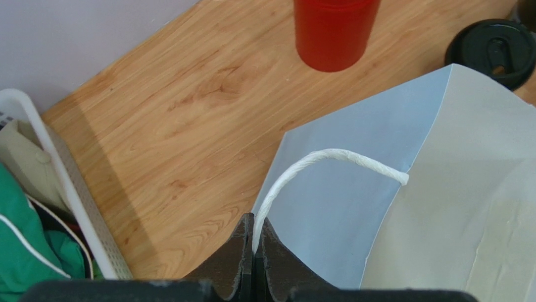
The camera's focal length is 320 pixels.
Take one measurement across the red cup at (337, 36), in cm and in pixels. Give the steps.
Physical span ≈ 9.6 cm
Opposite edges: (295, 36), (369, 36)
Span in pixels = 369 − 295 = 74 px
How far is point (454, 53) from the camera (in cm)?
35.2
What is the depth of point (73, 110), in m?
0.53
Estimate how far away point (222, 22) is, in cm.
51.0
